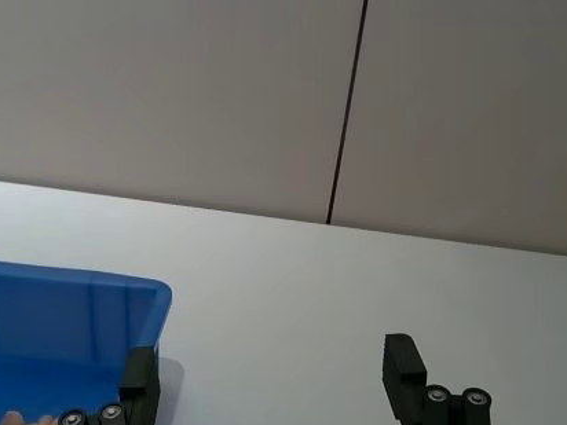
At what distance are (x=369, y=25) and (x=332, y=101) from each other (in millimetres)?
78

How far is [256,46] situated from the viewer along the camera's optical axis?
0.517m

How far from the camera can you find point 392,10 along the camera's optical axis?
1.622ft

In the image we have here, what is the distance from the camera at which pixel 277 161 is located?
57.0 centimetres

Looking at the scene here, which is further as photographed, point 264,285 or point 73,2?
point 73,2

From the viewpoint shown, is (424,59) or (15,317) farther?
(424,59)

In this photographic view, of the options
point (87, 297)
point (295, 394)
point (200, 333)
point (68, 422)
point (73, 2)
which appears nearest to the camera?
point (68, 422)

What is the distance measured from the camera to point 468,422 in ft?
0.467

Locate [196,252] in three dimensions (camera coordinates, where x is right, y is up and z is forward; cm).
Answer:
(-8.3, -3.8, 51.1)

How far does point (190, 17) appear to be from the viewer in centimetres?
50.9

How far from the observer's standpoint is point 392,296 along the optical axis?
482 millimetres

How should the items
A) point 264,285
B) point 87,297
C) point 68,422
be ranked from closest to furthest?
point 68,422
point 87,297
point 264,285

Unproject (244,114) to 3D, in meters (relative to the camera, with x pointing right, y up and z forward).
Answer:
(-0.040, 0.099, 0.549)

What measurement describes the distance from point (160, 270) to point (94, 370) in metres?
0.135

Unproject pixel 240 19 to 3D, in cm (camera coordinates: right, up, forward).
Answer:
(-4.1, 18.1, 50.7)

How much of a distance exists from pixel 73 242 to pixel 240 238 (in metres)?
0.160

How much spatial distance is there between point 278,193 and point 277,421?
11.22 inches

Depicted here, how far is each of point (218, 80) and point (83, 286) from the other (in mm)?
274

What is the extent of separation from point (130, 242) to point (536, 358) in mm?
364

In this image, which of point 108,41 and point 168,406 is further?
point 108,41

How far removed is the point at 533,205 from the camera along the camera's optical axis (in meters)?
0.568

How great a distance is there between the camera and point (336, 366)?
39.8 centimetres

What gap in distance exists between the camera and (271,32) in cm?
51.1
